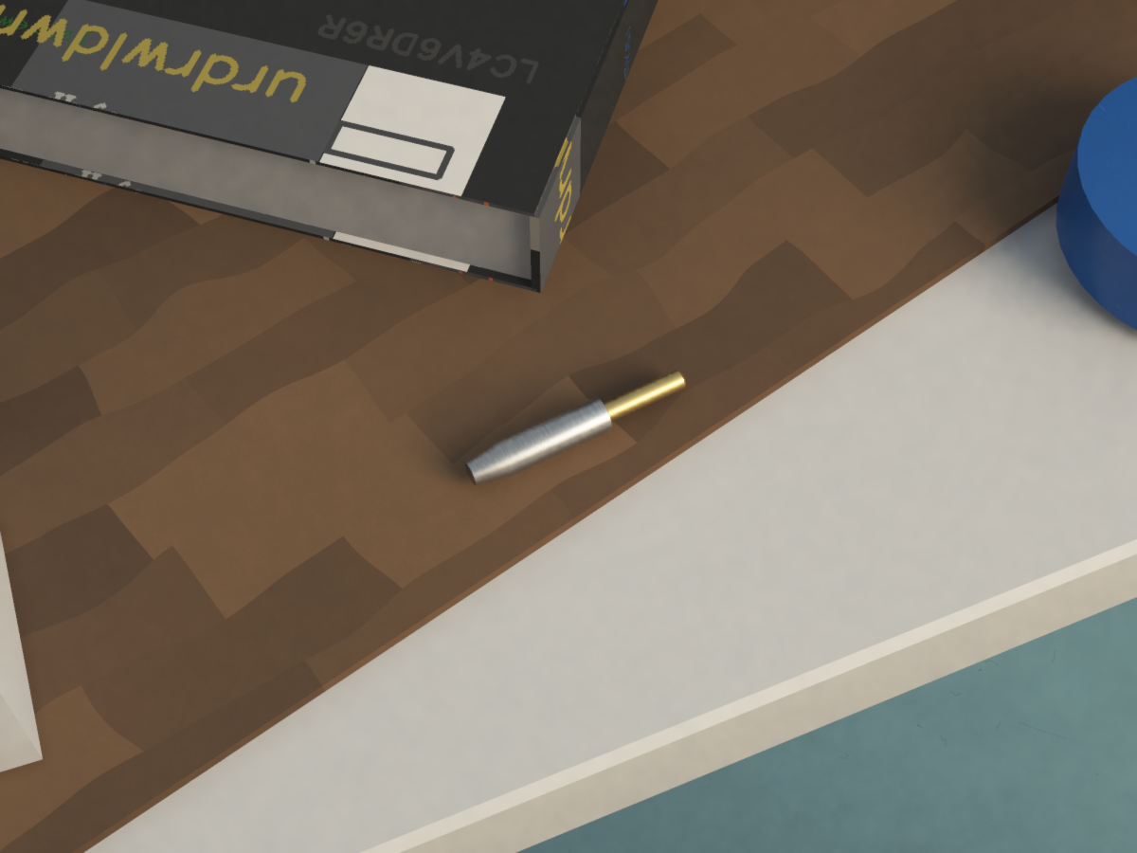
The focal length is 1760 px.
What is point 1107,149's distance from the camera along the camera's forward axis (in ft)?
1.185

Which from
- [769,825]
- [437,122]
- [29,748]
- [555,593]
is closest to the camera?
[29,748]

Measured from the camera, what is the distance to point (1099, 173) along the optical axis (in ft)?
1.173

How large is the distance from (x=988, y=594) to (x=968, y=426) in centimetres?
3.8

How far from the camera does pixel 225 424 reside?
0.347 m

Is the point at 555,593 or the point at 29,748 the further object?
the point at 555,593

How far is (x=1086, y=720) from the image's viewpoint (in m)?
0.993

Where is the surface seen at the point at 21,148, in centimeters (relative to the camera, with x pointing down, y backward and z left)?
(-6.0, -38.2, 11.9)

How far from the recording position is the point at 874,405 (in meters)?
0.353

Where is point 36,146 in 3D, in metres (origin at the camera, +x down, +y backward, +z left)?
(-0.061, -0.380, 0.115)

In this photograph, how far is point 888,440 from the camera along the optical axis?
1.142 ft

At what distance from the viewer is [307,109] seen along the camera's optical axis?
1.177 feet

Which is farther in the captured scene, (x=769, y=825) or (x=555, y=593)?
(x=769, y=825)

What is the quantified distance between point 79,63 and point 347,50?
0.183 ft

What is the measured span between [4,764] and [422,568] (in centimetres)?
8.1

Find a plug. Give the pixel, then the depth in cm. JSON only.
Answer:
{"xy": [565, 431], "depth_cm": 33.8}

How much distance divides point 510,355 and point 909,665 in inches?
3.92

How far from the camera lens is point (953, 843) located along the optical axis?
0.954 m
